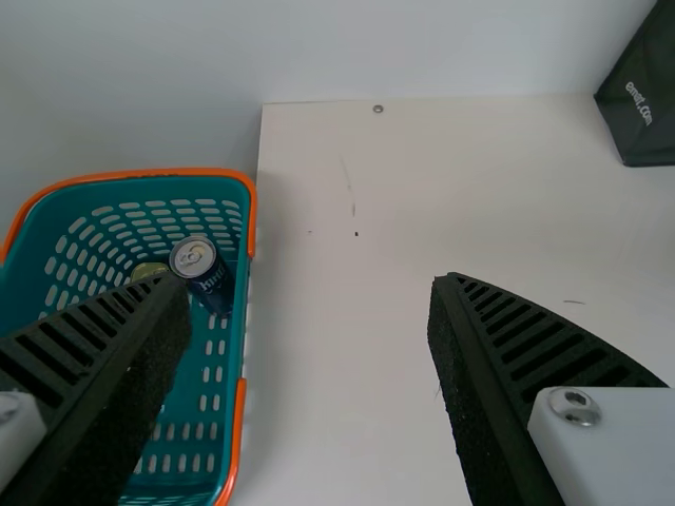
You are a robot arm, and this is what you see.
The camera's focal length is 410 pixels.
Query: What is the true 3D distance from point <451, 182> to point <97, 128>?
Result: 54.0 centimeters
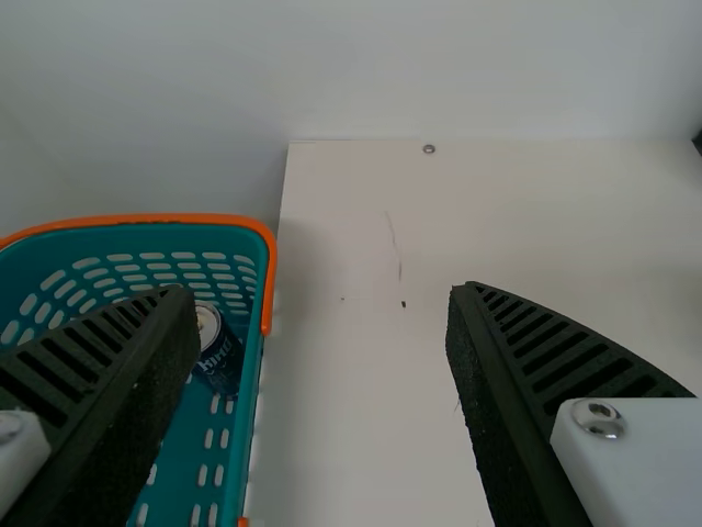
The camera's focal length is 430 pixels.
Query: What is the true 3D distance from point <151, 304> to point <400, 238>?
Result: 35.4 centimeters
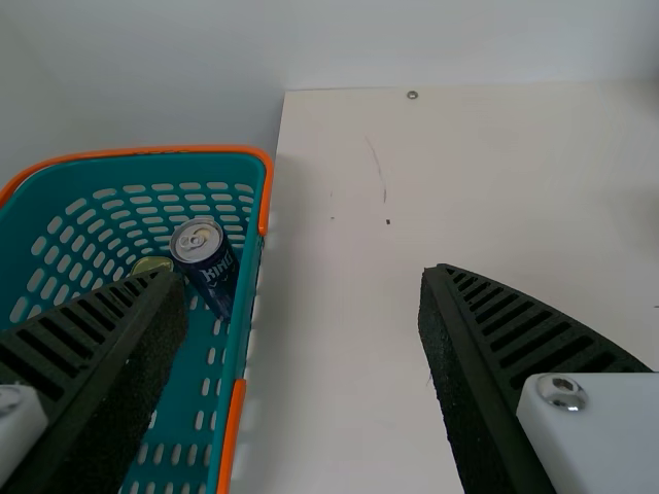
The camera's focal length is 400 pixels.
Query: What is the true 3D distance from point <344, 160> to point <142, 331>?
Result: 40.1 centimeters
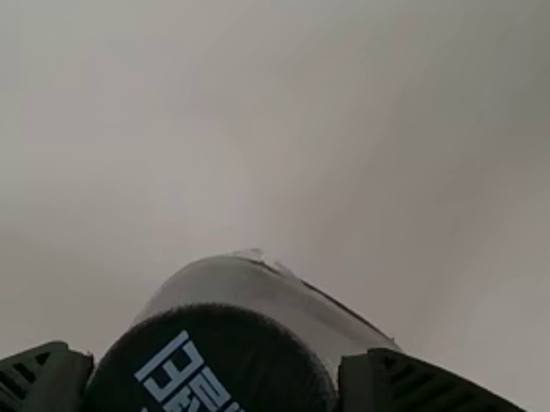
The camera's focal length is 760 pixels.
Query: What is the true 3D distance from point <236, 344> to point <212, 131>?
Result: 22.5 centimeters
